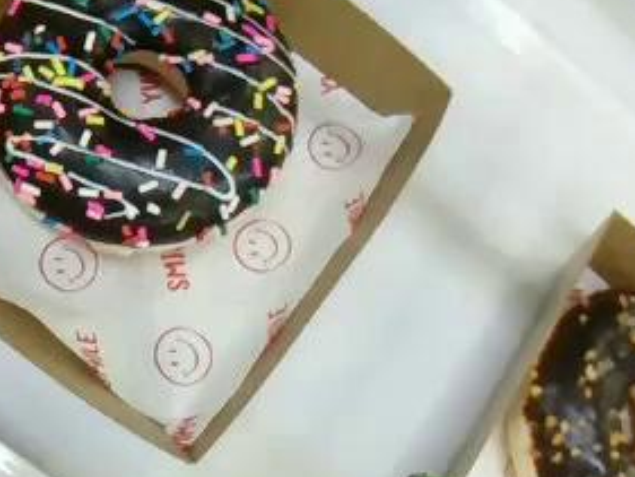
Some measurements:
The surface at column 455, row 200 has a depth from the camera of 11.2 in.
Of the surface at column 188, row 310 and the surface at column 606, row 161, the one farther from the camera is the surface at column 606, row 161.
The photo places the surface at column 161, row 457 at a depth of 9.2 in.
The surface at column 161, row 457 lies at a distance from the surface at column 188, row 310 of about 1.8 in.
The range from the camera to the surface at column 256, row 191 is 8.9 in.
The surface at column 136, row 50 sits 9.1 in from the camera.
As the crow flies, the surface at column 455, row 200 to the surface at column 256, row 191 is 3.4 in.
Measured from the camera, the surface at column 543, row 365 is 10.0 in away.
